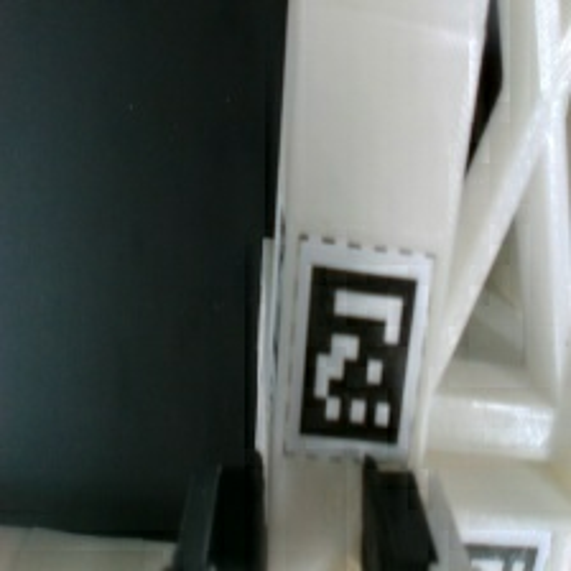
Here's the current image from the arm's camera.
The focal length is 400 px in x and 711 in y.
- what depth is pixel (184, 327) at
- 0.179 m
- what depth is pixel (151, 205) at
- 0.168 m
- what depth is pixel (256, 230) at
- 0.175 m
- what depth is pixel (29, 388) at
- 0.178 m
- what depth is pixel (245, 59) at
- 0.161 m
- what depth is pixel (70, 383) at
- 0.179 m
